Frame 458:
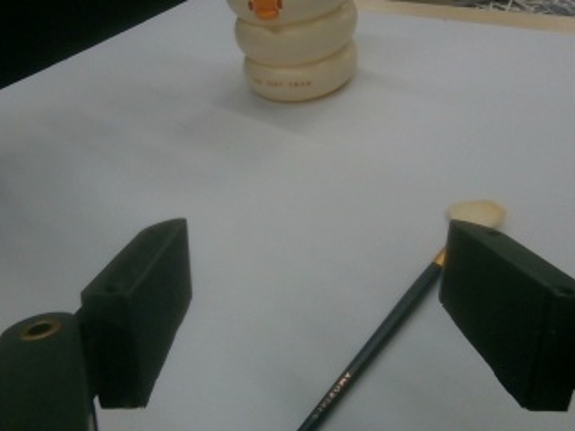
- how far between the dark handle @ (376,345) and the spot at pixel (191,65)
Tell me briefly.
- ~0.365m
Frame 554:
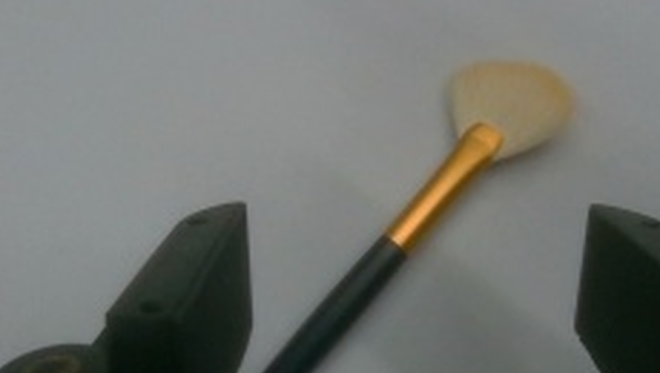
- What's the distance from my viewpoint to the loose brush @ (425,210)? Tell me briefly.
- About 0.142m.
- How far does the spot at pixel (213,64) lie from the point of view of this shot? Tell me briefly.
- Roughly 0.164m.
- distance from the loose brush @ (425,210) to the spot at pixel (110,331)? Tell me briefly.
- My estimate is 0.088m.
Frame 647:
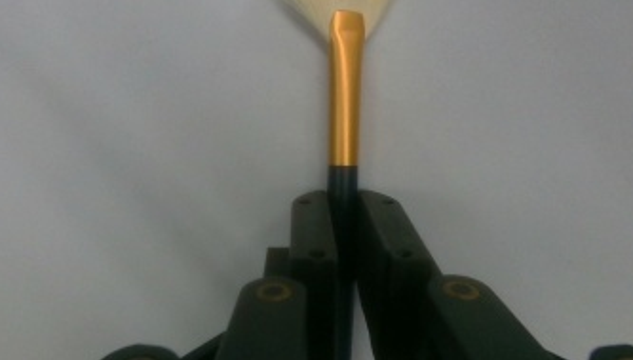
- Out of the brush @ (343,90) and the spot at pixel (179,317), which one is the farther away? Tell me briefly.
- The spot at pixel (179,317) lies farther out.
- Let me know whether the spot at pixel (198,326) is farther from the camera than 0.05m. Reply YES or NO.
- YES
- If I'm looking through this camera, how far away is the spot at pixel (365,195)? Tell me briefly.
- Roughly 0.096m.
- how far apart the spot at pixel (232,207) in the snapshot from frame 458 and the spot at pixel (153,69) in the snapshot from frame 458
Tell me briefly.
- 0.265m
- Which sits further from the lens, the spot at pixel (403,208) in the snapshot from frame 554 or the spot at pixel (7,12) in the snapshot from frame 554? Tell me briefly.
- The spot at pixel (7,12) in the snapshot from frame 554, it's more distant.
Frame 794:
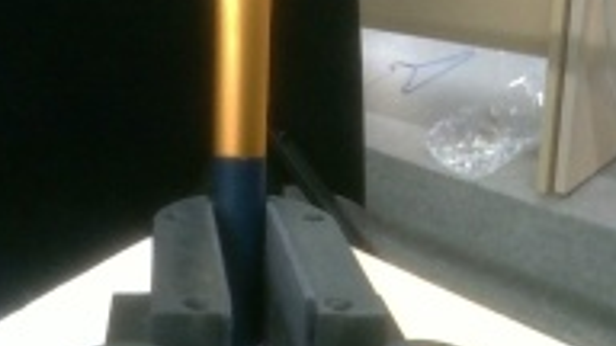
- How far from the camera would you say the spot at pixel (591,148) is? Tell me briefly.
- Its depth is about 1.834m.
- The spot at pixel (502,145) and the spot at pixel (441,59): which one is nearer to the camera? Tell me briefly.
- Going with the spot at pixel (502,145).
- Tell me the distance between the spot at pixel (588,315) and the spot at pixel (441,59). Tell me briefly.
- Just about 1.122m.
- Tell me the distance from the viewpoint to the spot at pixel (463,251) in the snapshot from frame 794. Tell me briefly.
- Looks like 1.882m.
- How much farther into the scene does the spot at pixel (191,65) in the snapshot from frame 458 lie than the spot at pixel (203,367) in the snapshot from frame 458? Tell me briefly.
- Around 0.244m deeper.
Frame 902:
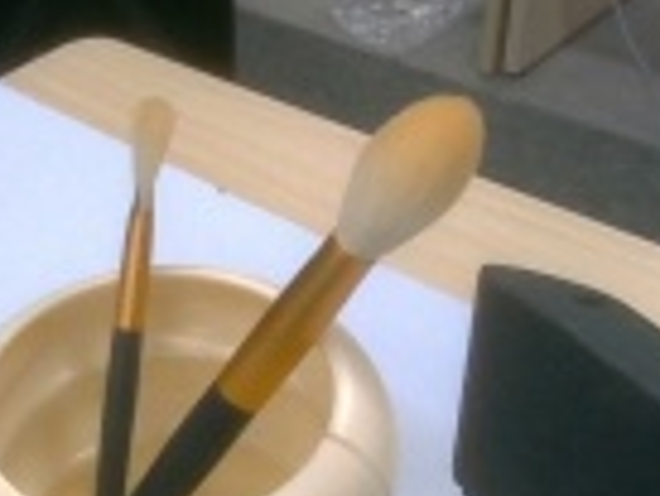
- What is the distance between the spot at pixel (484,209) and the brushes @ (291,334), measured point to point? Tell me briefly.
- approx 0.268m
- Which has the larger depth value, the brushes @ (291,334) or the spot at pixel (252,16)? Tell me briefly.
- The spot at pixel (252,16) sits farther back.
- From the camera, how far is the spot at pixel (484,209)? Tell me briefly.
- It's about 0.491m away.
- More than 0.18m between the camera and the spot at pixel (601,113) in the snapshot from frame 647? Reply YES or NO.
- NO
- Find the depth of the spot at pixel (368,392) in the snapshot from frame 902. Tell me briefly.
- The spot at pixel (368,392) in the snapshot from frame 902 sits about 0.235m away.
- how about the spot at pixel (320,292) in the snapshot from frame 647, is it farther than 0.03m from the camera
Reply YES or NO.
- YES
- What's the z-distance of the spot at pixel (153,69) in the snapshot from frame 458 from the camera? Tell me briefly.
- The camera is 0.434m from the spot at pixel (153,69) in the snapshot from frame 458.
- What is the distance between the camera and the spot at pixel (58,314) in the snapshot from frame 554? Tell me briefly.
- Estimated at 0.142m.
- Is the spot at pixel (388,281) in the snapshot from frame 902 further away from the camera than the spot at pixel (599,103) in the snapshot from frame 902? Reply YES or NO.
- NO
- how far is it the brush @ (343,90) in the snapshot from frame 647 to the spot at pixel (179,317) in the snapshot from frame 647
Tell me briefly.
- approx 0.078m
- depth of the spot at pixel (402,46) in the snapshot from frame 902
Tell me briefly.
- Estimated at 1.977m.
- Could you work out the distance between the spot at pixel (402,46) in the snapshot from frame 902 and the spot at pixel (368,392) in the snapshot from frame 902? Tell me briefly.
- Around 1.789m, point to point.
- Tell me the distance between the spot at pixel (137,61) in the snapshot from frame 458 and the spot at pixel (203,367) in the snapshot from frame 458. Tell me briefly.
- My estimate is 0.397m.
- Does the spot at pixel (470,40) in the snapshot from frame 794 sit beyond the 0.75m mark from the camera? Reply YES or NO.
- YES
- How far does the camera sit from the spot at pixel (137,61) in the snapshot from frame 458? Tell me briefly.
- The depth is 0.455m.
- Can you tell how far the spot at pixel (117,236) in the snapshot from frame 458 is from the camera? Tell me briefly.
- 0.252m or so.
